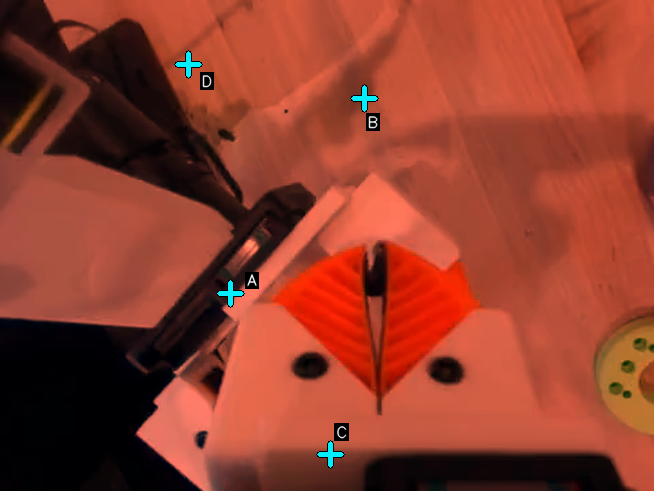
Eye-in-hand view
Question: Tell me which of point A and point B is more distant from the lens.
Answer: point B

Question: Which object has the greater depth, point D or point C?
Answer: point D

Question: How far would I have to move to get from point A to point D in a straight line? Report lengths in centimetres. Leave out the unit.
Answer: 25.8

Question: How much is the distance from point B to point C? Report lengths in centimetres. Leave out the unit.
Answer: 31.7

